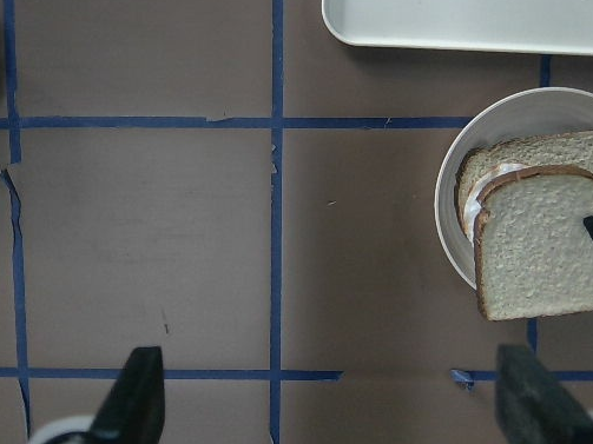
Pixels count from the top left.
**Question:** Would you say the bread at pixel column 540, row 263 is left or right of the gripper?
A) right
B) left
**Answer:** A)

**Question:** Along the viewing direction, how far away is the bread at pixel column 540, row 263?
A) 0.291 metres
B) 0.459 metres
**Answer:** B)

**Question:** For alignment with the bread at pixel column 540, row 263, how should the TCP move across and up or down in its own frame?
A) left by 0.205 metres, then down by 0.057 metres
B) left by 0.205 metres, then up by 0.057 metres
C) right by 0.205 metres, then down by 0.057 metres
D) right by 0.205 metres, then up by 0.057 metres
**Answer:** C)

